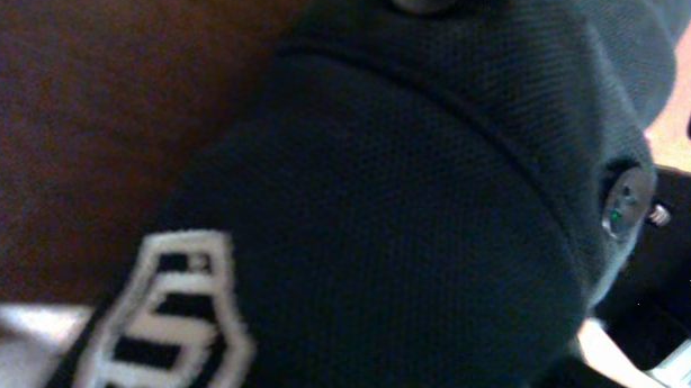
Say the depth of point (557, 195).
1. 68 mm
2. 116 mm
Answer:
1. 68 mm
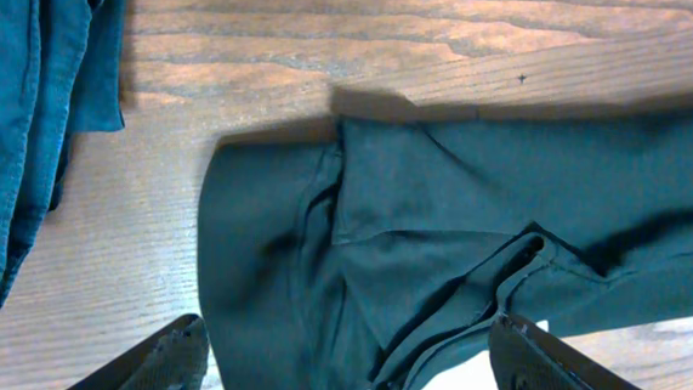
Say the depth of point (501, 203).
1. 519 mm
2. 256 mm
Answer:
2. 256 mm
